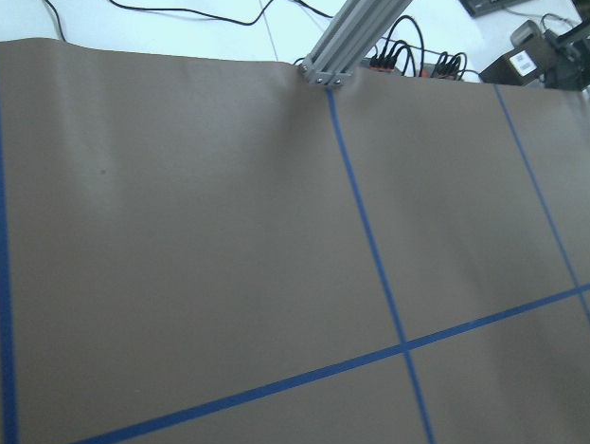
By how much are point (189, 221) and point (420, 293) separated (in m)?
0.310

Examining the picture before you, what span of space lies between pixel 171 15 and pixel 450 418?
2.283 feet

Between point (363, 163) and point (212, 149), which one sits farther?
point (363, 163)

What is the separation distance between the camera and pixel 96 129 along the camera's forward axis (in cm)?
45.6

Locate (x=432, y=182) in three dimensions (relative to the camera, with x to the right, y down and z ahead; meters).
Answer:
(0.206, -0.059, 0.660)

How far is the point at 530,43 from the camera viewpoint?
3.461ft

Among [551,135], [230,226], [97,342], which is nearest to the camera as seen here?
[97,342]

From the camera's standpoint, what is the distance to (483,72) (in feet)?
3.301

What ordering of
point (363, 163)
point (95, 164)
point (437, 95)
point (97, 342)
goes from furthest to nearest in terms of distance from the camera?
point (437, 95) > point (363, 163) > point (95, 164) > point (97, 342)

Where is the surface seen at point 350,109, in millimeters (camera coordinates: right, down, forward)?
(81, -162, 636)

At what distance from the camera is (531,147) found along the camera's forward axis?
2.677ft

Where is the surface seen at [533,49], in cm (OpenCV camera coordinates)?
(56.8, -41.0, 104.6)

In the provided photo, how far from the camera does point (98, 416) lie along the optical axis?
0.368m

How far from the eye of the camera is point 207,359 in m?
0.424

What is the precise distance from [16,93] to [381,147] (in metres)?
0.449

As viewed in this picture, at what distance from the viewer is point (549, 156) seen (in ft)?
2.741

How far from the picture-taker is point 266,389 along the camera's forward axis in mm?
439

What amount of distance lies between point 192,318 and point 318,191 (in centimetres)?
22.6

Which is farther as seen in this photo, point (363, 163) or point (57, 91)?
point (363, 163)

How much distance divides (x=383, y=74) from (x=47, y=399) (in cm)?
61.2

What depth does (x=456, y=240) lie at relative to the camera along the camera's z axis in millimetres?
640

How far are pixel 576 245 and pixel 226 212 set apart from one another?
638mm
